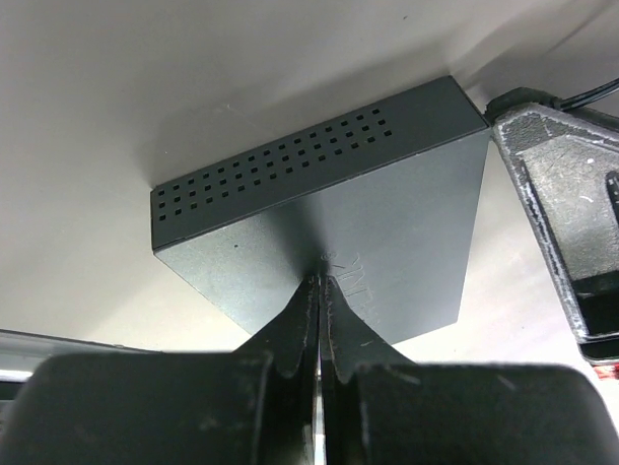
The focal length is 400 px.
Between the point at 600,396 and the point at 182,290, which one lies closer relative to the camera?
the point at 600,396

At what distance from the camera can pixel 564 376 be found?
0.03m

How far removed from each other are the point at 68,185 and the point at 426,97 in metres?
0.11

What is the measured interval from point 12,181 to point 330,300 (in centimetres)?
9.4

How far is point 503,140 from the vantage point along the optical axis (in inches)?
4.45

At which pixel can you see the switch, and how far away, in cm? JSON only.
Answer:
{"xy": [392, 222], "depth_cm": 12.9}

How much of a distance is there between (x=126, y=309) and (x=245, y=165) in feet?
0.33

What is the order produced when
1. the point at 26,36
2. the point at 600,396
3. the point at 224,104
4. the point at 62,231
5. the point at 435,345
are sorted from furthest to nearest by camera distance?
the point at 435,345 → the point at 62,231 → the point at 224,104 → the point at 26,36 → the point at 600,396

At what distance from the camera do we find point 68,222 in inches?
4.96

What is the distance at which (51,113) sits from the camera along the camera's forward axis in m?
0.10

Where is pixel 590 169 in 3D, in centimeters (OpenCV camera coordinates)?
(8.0, -1.8, 11.1)

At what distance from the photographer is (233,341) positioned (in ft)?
0.78

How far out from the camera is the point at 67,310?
166 millimetres

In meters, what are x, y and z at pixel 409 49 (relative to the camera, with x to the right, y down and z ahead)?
(0.027, -0.049, 0.105)

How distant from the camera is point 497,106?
0.385ft

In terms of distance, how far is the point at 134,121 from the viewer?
10.3cm

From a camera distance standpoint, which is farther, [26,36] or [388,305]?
[388,305]

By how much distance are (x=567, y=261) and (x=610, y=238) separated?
14 mm
